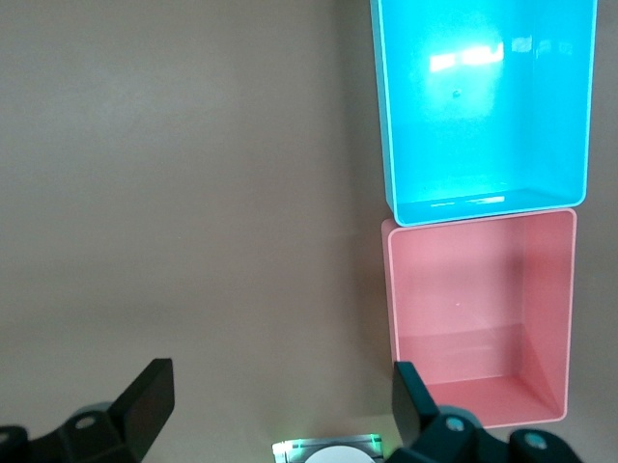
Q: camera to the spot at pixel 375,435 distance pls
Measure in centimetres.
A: 65.9 cm
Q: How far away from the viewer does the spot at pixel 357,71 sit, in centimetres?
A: 51.6 cm
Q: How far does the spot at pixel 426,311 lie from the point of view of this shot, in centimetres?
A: 60.6 cm
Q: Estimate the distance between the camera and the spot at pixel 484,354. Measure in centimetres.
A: 62.7 cm
